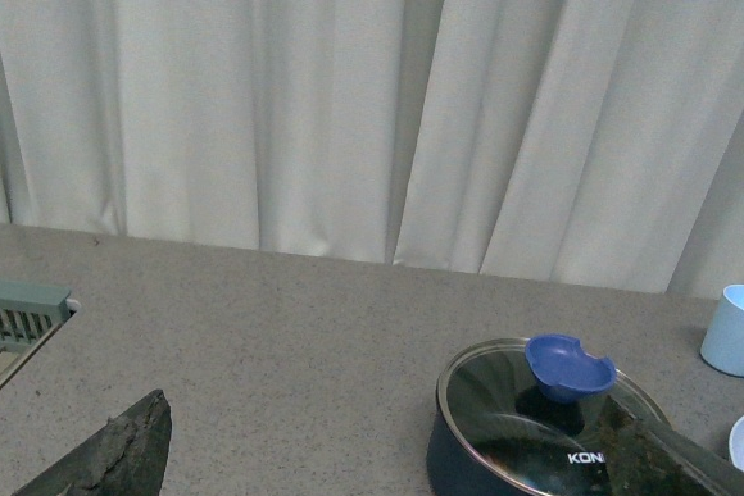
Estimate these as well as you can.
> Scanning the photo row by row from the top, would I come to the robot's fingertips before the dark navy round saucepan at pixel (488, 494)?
yes
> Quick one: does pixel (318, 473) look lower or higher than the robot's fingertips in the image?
lower
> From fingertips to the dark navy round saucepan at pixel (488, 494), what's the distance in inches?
11.0
